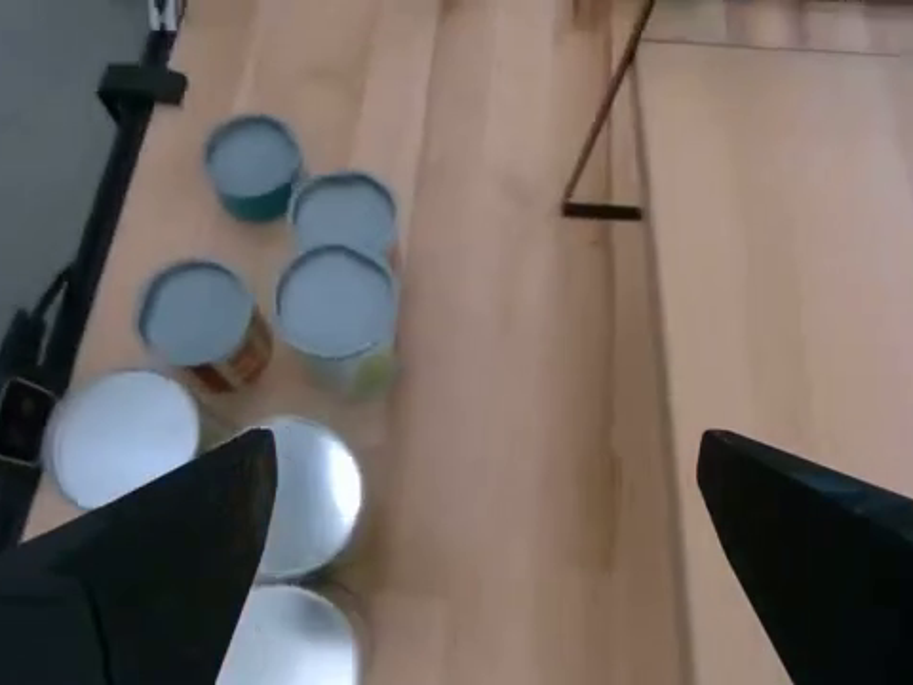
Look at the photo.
Q1. how far forward must the claw go to be level with the cans located at column 301, row 303
Reply in plain English.
A1. The along-axis distance from the fingertips to the cans located at column 301, row 303 works out to 8.2 inches.

Q2. How far should the hand move laterally to line up with the cans located at column 301, row 303? Reply in plain English.
A2. The left/right gap between the gripper fingers and the cans located at column 301, row 303 measures 3.2 inches left.

